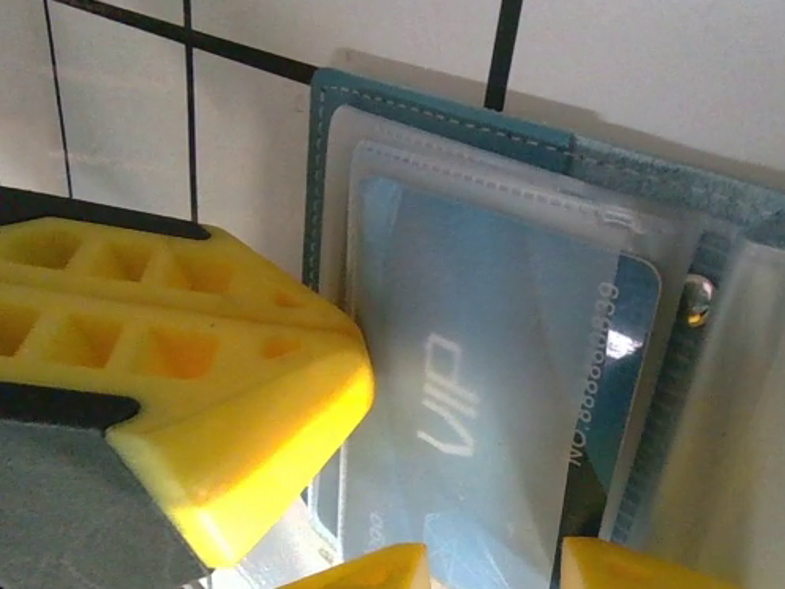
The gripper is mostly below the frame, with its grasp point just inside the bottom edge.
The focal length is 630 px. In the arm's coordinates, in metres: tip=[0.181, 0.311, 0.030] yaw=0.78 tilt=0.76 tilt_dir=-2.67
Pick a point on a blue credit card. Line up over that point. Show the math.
Blue credit card: pixel (496, 368)
Where the gripper would land: (528, 548)
Error right in the picture ≈ -0.003 m
Error up in the picture ≈ 0.030 m
Picture right, in the arm's axes = (cos(yaw), sin(yaw)) = (cos(0.78), sin(0.78)) = (0.711, 0.703)
Picture up, in the arm's axes = (-sin(yaw), cos(yaw)) = (-0.703, 0.711)
Move = error right * picture right + error up * picture up = -0.003 * (0.711, 0.703) + 0.030 * (-0.703, 0.711) = (-0.023, 0.019) m
Goal = tip + move = (0.181, 0.311) + (-0.023, 0.019) = (0.158, 0.330) m
Distance to move = sqrt((-0.023)^2 + 0.019^2) = 0.030 m
Lined up already (within 0.02 m)? 0.030 >= 0.02, so no
